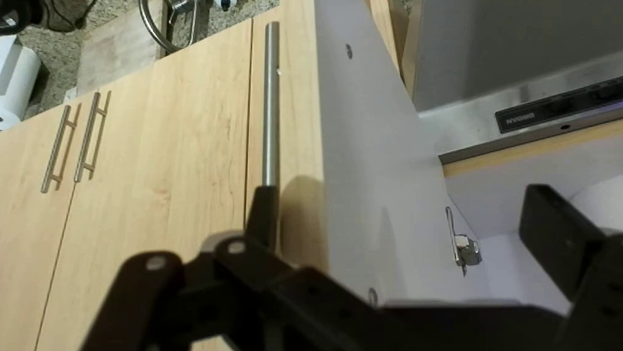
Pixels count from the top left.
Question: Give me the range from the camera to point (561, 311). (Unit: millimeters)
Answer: 671 millimeters

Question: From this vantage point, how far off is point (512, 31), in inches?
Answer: 18.7 inches

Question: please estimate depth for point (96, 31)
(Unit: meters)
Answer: 1.525 meters

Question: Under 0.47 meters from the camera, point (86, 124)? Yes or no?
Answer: No

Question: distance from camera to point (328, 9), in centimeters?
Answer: 21.7 centimeters

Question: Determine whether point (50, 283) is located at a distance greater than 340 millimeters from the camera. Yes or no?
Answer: Yes

